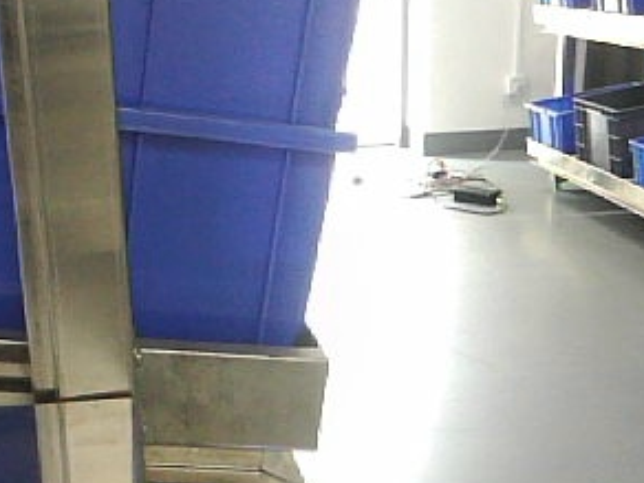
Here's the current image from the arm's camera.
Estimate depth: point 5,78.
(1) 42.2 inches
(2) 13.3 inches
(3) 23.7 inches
(3) 23.7 inches
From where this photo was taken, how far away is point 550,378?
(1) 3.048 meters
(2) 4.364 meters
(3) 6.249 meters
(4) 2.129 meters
(1) 3.048 meters
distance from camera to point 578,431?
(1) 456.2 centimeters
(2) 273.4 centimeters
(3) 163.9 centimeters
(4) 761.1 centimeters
(2) 273.4 centimeters
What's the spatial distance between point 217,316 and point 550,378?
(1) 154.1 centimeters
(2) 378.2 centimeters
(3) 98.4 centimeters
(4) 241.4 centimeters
(4) 241.4 centimeters
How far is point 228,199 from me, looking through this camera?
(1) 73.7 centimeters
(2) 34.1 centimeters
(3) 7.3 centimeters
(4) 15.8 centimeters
(1) 73.7 centimeters
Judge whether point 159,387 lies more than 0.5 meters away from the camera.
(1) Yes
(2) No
(1) Yes
